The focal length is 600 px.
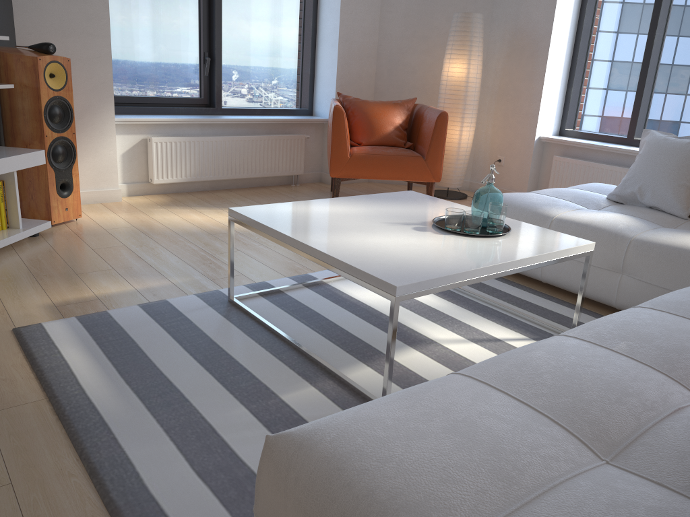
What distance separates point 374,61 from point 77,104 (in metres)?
2.66

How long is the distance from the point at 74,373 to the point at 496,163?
4334 millimetres

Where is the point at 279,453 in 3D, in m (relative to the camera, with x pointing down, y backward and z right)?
(0.35, -1.07, -0.12)

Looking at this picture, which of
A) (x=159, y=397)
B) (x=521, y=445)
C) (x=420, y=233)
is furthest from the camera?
(x=420, y=233)

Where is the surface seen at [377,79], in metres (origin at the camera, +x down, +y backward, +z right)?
(-1.67, -5.59, 0.30)

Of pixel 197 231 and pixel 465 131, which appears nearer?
pixel 197 231

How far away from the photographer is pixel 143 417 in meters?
1.80

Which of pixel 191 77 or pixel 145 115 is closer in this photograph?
pixel 145 115

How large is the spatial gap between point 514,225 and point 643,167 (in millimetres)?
1155

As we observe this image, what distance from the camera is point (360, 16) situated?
5.29 meters

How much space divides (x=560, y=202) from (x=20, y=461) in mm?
2759

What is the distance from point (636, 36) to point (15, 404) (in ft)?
16.4

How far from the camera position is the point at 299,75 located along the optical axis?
5.62 metres

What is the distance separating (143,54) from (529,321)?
3.68 meters

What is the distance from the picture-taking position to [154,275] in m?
3.01

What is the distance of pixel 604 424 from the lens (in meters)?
1.18

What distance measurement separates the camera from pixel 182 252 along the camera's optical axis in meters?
3.38

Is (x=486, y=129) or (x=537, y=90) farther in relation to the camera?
(x=486, y=129)

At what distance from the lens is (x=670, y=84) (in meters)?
4.63

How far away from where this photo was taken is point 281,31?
539 centimetres

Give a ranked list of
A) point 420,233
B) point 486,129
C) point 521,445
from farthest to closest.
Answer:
point 486,129 → point 420,233 → point 521,445

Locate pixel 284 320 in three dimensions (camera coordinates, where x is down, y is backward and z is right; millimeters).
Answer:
(266, -2549, -257)

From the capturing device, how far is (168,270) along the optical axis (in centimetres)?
309
